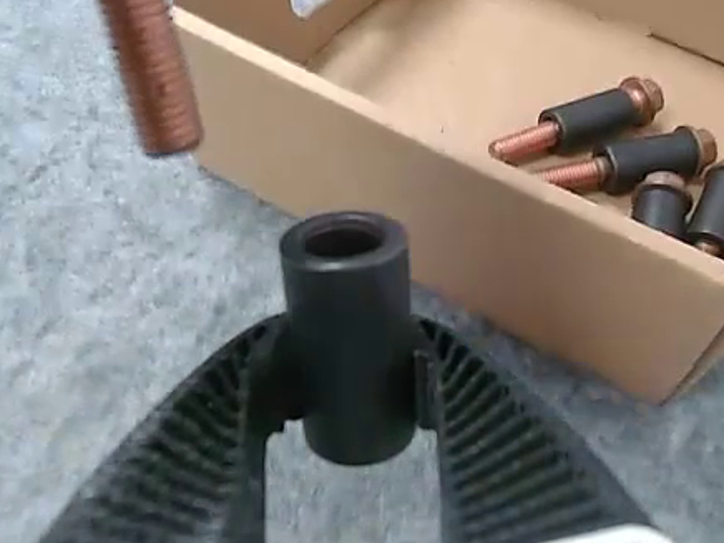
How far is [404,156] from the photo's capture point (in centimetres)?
21.4

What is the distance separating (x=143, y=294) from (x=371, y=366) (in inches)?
5.88

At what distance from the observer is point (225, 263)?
0.26 m

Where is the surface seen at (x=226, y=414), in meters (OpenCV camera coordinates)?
(-0.019, 0.020, 0.107)

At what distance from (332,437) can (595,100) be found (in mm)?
204

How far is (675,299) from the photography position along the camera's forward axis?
19.7 cm

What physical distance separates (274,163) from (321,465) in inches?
3.88

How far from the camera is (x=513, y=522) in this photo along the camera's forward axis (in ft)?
0.29

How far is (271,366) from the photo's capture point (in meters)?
0.12

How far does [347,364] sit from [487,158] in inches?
3.98

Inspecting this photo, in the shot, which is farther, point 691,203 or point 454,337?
point 691,203

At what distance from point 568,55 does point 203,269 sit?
0.19m

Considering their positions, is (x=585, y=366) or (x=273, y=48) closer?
(x=585, y=366)

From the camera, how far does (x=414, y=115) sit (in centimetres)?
30.5

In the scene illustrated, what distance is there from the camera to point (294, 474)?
217 mm

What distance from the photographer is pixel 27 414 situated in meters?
0.23

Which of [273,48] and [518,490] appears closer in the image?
[518,490]

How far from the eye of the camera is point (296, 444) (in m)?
0.22

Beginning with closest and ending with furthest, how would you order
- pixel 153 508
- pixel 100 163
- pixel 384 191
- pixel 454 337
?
pixel 153 508, pixel 454 337, pixel 384 191, pixel 100 163

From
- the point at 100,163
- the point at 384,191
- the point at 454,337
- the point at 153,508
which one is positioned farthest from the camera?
the point at 100,163

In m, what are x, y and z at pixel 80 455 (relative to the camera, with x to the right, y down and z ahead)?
(-0.079, 0.052, 0.222)

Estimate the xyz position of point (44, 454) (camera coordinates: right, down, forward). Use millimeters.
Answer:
(-89, 51, 222)

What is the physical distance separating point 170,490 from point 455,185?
5.42 inches
